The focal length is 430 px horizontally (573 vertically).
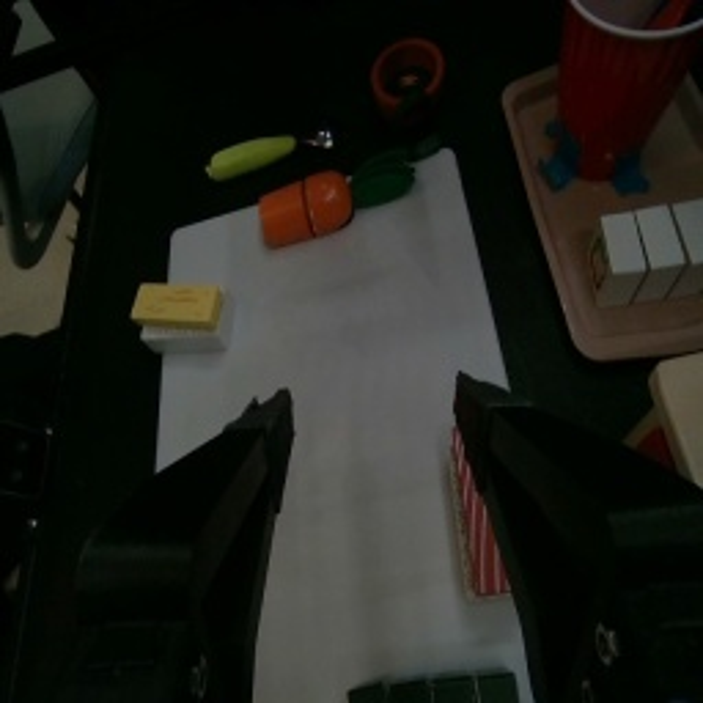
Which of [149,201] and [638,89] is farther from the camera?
[149,201]

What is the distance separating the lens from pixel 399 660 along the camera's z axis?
25.6cm

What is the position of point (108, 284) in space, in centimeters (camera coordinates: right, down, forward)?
(-23.4, -4.7, 40.7)

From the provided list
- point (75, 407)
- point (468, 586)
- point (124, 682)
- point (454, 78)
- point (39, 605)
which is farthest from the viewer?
point (454, 78)

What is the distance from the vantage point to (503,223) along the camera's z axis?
13.90 inches

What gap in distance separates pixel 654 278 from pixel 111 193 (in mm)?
494

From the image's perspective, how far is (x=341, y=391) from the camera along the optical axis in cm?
32.5

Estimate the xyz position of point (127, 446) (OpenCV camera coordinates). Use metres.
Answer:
(-0.180, 0.058, 0.341)

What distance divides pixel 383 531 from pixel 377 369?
89 mm

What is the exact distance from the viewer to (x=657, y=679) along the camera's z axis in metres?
0.062

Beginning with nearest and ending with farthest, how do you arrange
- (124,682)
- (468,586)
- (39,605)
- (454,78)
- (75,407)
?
(124,682) < (468,586) < (39,605) < (75,407) < (454,78)

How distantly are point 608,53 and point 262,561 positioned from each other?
0.986 ft

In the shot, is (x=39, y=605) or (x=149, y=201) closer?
(x=39, y=605)

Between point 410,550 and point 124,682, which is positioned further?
point 410,550

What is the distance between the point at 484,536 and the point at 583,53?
24.2cm

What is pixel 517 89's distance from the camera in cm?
38.0

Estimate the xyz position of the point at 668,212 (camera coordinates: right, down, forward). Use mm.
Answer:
(211, -69, 287)

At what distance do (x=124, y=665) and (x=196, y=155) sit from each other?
1.456ft

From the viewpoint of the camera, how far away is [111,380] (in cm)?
36.7

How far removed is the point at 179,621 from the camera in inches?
2.73

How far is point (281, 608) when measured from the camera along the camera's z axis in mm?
278

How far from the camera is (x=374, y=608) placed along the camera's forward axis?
268 millimetres

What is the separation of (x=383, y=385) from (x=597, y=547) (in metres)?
0.247
